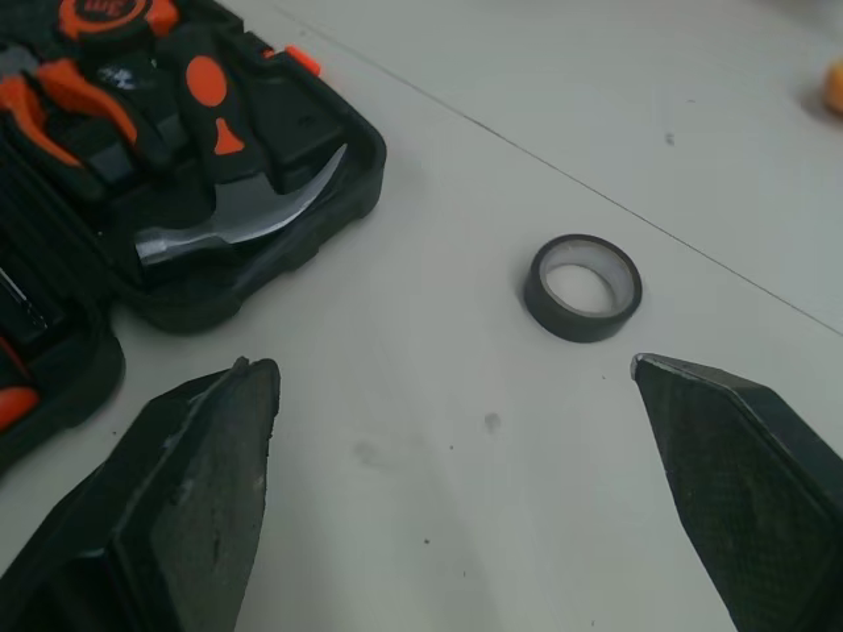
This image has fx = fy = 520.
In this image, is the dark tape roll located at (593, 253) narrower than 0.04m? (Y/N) N
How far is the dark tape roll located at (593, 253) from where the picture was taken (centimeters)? 25.3
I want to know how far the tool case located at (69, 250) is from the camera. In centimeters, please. 20.9
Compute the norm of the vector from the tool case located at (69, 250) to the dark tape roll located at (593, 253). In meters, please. 0.233
